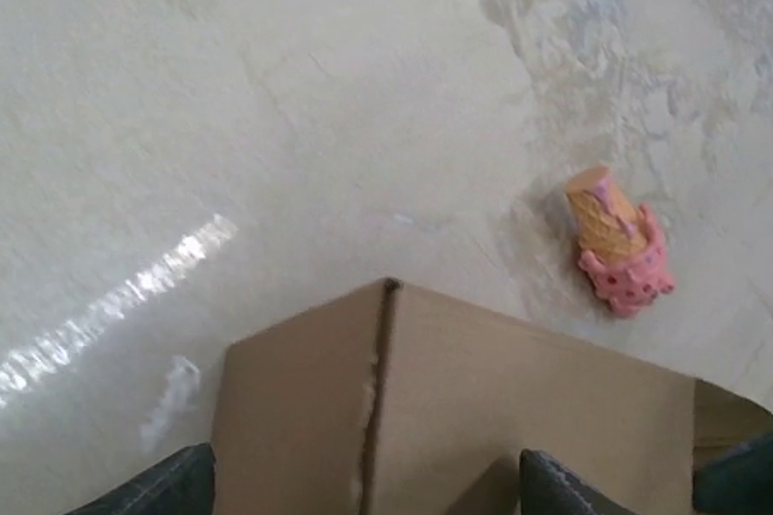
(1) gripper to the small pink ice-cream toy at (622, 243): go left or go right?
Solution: right
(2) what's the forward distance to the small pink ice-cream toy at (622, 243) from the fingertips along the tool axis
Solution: 6.0 in forward.
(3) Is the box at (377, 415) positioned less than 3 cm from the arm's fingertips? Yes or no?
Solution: Yes
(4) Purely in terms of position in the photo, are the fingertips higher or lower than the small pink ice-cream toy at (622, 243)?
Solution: Lower.
